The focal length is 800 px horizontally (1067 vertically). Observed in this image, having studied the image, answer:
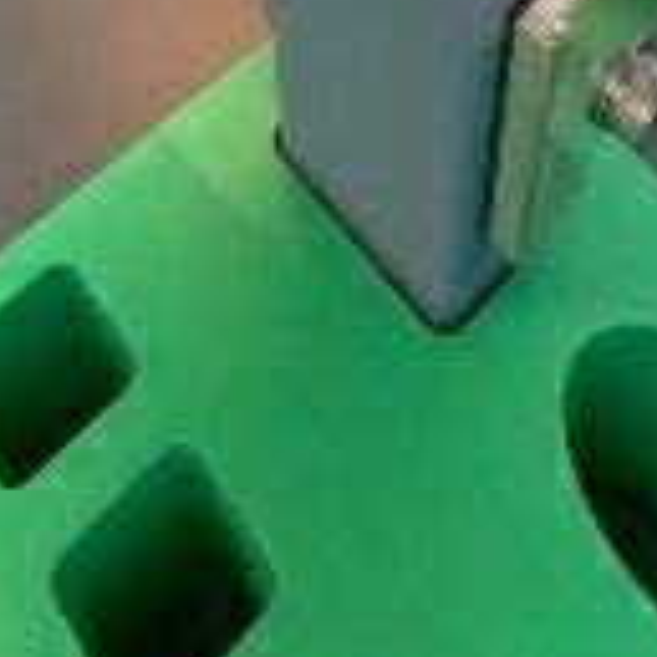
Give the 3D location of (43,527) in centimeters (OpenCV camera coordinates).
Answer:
(-4.5, 2.3, 13.1)

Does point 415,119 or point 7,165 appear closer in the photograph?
point 415,119

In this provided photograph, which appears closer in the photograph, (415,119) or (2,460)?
(415,119)

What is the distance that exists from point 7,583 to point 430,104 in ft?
0.280

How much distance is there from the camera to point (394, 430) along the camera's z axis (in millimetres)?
136

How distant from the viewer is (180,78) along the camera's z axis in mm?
241

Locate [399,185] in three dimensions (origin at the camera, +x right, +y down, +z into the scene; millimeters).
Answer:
(12, -18, 133)

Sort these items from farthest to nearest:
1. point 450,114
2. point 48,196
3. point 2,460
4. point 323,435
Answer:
1. point 48,196
2. point 2,460
3. point 323,435
4. point 450,114

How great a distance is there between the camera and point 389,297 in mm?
147

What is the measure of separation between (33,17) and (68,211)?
0.119 meters

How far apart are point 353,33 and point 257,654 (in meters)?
0.073

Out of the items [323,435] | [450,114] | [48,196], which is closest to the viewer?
[450,114]

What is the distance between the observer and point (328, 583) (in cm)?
12.6

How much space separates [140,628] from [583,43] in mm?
113

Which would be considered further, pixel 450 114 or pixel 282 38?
pixel 282 38

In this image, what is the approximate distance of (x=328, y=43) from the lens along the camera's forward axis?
131 mm

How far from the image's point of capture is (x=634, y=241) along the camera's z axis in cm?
15.2

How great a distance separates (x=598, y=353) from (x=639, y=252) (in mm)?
18

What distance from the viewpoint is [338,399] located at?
139mm

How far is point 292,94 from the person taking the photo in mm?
147

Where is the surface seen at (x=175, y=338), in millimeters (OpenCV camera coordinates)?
(-27, 1, 145)

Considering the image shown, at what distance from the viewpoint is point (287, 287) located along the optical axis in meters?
0.148

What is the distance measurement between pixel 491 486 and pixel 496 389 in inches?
0.54
